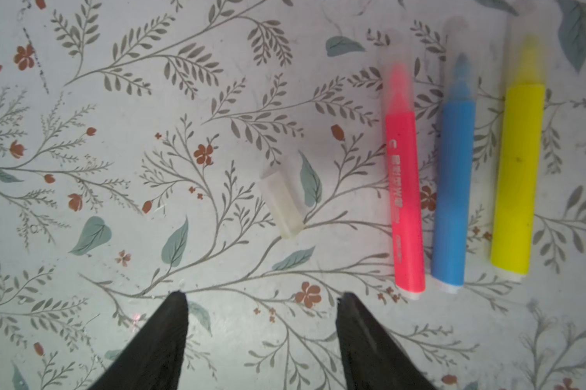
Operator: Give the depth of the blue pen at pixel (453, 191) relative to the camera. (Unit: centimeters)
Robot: about 14.1 cm
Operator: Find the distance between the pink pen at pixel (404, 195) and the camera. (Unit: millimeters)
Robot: about 143 mm
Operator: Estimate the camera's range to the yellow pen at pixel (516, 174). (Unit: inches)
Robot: about 5.4 in
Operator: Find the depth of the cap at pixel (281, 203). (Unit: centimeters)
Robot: about 15.6 cm
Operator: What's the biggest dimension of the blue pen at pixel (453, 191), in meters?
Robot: about 0.122 m
